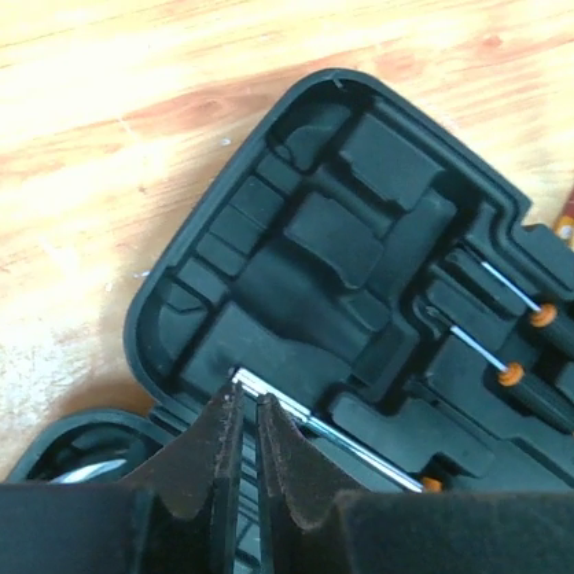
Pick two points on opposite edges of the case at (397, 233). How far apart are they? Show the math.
Physical size ≈ 13.4 cm
Edges: (372, 449), (412, 107)
Size in the image = sqrt((412 - 372)^2 + (449 - 107)^2) = 344 px
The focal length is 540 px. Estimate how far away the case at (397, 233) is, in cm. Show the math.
Distance from the camera = focal length * physical size / size in the image = 540 * 13.4 / 344 = 21.0 cm
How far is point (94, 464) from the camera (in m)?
0.20
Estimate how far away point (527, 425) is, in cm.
23.4
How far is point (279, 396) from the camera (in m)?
0.20
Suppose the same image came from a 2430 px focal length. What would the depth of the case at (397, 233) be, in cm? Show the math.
Distance from the camera = focal length * physical size / size in the image = 2430 * 13.4 / 344 = 94.7 cm
